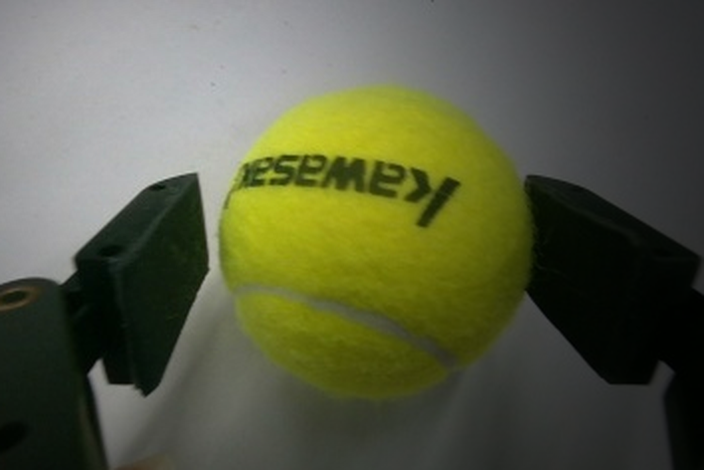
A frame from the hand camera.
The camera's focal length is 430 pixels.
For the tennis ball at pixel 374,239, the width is 5.2 cm.
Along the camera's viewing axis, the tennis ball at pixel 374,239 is 6.6 cm out.
